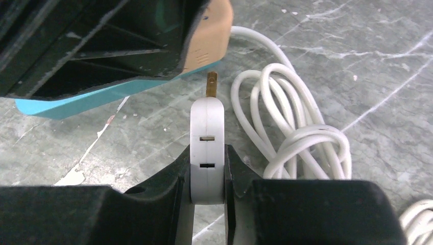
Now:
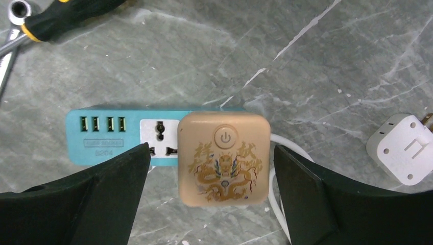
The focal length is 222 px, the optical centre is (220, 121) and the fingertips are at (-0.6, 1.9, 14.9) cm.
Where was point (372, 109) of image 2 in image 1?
[325, 22]
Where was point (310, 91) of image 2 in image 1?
[253, 17]
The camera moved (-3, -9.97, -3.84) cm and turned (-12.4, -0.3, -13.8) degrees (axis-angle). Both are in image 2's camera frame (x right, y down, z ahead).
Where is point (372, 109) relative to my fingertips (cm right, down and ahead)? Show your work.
Same point in image 1: (325, 22)
Lens distortion: small
Corrected for the turn = (325, 22) rotated by (12.4, 0.3, 13.8) degrees = (368, -9)
Disparity in y = -9 − 109 = -118 px
Pixels from centre = -9 − 121 = -130 px
Depth = (focal length × move down − pixels from centre × move ahead) ÷ disparity = (222 × (-9.97) − (-130) × (-3.84)) ÷ (-118) = (-2213.34 − 499.2) ÷ (-118) = -2712.54 ÷ (-118) = 23.0 cm
Right of the camera ≈ 15.9 cm
Down from the camera ≈ -1.3 cm
Offset = (right, down, depth) − fingertips = (15.9, -1.3, 23.0) − (-0.6, 1.9, 14.9) = (16.5, -3.2, 8.1) cm
Between the fingers? no
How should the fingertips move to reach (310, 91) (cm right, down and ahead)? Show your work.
Same point in image 1: (253, 17)
Lens distortion: small
Corrected for the turn = (253, 17) rotated by (12.4, 0.3, 13.8) degrees = (292, -36)
Disparity in y = -36 − 91 = -127 px
Pixels from centre = -36 − 121 = -157 px
Depth = (focal length × move down − pixels from centre × move ahead) ÷ disparity = (222 × (-9.97) − (-157) × (-3.84)) ÷ (-127) = (-2213.34 − 602.88) ÷ (-127) = -2816.22 ÷ (-127) = 22.2 cm
Right of the camera = (x − centre x) × depth ÷ focal length = (310 − 220) × 22.2 ÷ 222 = 9.0 cm
Down from the camera = (y − centre y) × depth ÷ focal length = (91 − 121) × 22.2 ÷ 222 = -3.0 cm
Offset = (right, down, depth) − fingertips = (9.0, -3.0, 22.2) − (-0.6, 1.9, 14.9) = (9.6, -4.9, 7.3) cm
Between the fingers? no
